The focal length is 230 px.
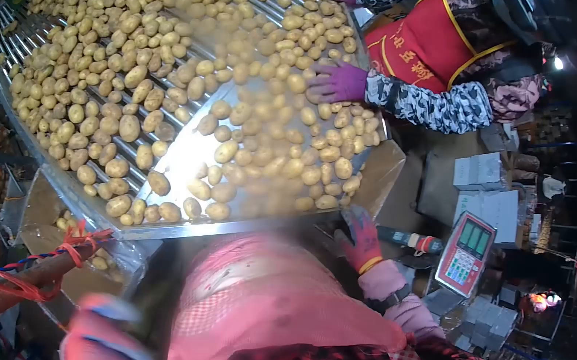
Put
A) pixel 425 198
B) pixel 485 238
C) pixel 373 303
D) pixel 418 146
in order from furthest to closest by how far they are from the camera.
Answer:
1. pixel 418 146
2. pixel 425 198
3. pixel 485 238
4. pixel 373 303

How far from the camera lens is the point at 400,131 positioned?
5.205ft

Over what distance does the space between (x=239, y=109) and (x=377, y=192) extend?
61.9 centimetres

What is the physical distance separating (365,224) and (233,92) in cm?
43.9

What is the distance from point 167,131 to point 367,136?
0.519m

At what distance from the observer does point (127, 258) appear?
0.393 meters

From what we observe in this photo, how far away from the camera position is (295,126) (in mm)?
539

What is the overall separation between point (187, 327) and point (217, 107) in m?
0.426

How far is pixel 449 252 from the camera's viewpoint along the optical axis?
53.3cm

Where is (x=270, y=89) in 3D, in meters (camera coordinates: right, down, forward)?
(-0.042, -0.216, 0.509)

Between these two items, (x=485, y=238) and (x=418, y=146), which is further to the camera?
(x=418, y=146)

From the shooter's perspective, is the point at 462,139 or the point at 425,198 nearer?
the point at 425,198

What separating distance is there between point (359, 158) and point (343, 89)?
205 mm

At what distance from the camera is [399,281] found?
0.376 metres

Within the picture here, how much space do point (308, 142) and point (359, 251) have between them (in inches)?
11.59

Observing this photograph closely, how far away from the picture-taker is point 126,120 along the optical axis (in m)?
0.384

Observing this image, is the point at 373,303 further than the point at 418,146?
No

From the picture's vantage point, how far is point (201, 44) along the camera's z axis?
0.467 m

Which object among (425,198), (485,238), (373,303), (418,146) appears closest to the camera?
(373,303)

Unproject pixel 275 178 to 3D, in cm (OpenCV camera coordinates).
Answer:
(-2.8, -0.2, 50.9)

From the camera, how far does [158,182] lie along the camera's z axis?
415 mm

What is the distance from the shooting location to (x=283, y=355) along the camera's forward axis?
5.09 inches

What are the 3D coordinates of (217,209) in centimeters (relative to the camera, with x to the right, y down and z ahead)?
(-15.2, 6.2, 46.2)
